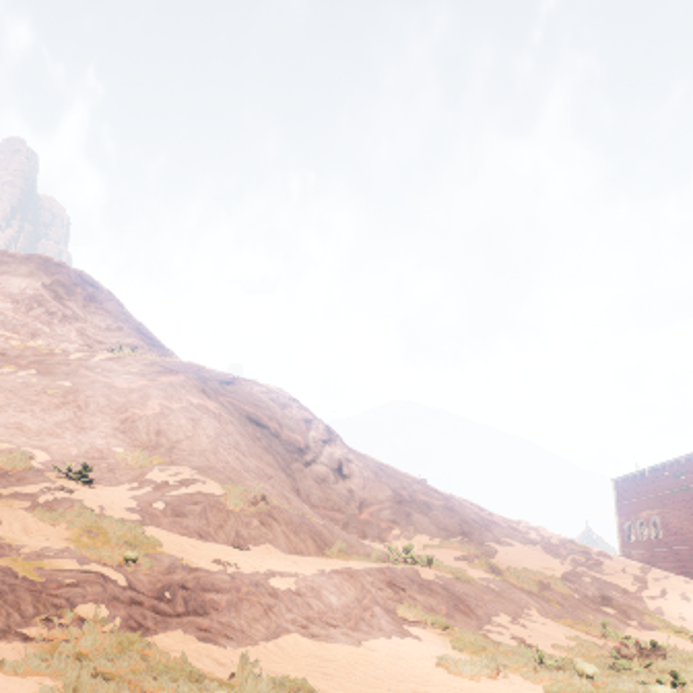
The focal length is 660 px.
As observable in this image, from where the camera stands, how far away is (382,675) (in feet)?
27.6

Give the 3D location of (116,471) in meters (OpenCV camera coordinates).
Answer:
(-5.75, 3.14, 15.52)

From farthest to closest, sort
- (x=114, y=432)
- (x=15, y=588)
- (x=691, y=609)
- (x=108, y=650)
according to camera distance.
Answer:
(x=691, y=609), (x=114, y=432), (x=15, y=588), (x=108, y=650)

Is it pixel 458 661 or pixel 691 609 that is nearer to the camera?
pixel 458 661

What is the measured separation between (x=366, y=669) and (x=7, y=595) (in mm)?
4867

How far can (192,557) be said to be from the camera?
10.7 meters

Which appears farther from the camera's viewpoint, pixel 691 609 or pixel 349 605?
pixel 691 609

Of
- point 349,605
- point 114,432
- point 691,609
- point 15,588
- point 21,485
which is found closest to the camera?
point 15,588

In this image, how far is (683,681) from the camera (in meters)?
9.06

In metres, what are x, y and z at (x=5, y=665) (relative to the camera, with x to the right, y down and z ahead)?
(-3.51, 3.30, 5.97)

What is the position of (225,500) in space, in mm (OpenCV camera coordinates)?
(-2816, 3600, 14733)

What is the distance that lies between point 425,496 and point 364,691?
75.0 ft

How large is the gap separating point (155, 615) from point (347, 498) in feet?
60.8

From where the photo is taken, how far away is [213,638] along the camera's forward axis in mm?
8580

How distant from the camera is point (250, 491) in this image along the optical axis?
1508 centimetres

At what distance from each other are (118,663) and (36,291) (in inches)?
1267

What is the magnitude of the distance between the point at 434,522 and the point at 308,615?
17980 millimetres

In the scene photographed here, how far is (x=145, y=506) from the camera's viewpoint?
13.2m

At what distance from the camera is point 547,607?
18.6 metres

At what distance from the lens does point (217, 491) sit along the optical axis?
50.2ft

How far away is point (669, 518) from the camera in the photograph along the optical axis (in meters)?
50.9

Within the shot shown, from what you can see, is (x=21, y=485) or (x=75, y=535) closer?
(x=75, y=535)

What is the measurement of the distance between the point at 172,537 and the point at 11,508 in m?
3.08
